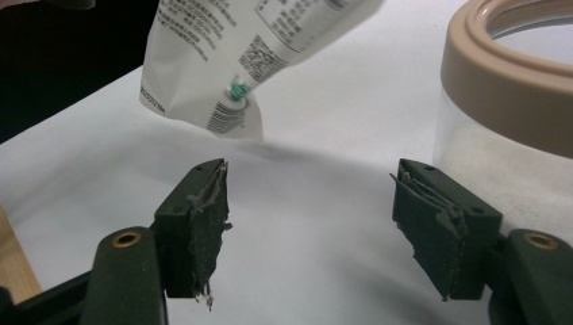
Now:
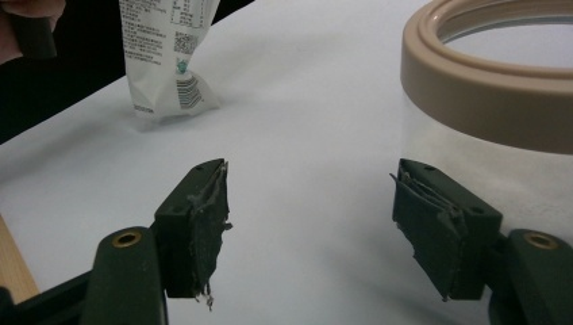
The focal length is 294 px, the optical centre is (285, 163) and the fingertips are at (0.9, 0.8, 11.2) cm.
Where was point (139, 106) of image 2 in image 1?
[148, 94]
